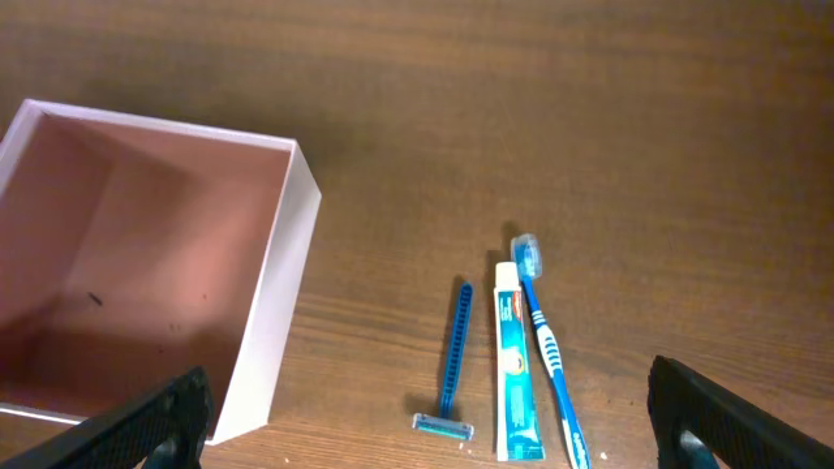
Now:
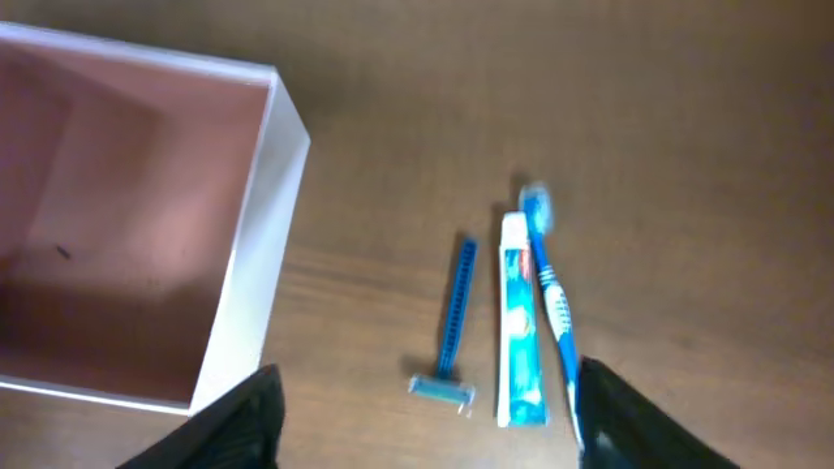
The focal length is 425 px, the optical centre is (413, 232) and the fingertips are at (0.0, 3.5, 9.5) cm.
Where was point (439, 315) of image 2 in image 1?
[439, 355]
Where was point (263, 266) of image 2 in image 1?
[278, 311]
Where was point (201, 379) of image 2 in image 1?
[222, 416]
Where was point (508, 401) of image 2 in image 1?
[506, 437]
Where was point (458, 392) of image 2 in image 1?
[459, 428]
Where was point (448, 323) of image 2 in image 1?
[449, 363]
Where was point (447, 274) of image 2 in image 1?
[447, 316]
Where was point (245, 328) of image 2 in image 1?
[262, 368]
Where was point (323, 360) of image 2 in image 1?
[332, 399]
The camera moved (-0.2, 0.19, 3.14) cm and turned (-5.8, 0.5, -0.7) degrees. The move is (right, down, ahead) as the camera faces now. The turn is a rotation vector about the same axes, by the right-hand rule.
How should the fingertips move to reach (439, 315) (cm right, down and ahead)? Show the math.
In image 1: (439, 355)
Lens distortion: small
With the camera's turn undone = (439, 355) rotated by (5.8, -0.5, 0.7) degrees = (433, 310)
Disparity in x = 433 - 439 = -6 px, too small to triangulate
Depth ≈ 31.1 cm
Right of the camera = (x - centre x) · depth / focal length = (439 - 413) · 31.1 / 425 = 1.9 cm
Down from the camera = (y - centre y) · depth / focal length = (315 - 232) · 31.1 / 425 = 6.1 cm
Offset = (right, down, depth) - fingertips = (1.9, 6.1, 31.1) - (0.0, 3.5, 9.5) = (1.9, 2.6, 21.6) cm
Between the fingers? no
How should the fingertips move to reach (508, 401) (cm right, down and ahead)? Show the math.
In image 1: (506, 437)
Lens distortion: small
With the camera's turn undone = (506, 437) rotated by (5.8, -0.5, 0.7) degrees = (496, 387)
Disparity in y = 387 - 401 = -14 px
Pixels from centre = 387 - 232 = 155 px
Depth = (focal length · move down - pixels from centre · move ahead) / disparity = (425 · 0.19 - 155 · 3.14) / (-14) = (80.75 - 486.7) / (-14) = -405.95 / (-14) = 29.0 cm
Right of the camera = (x - centre x) · depth / focal length = (508 - 413) · 29.0 / 425 = 6.5 cm
Down from the camera = (y - centre y) · depth / focal length = (401 - 232) · 29.0 / 425 = 11.5 cm
Offset = (right, down, depth) - fingertips = (6.5, 11.5, 29.0) - (0.0, 3.5, 9.5) = (6.5, 8.0, 19.5) cm
Between the fingers? no
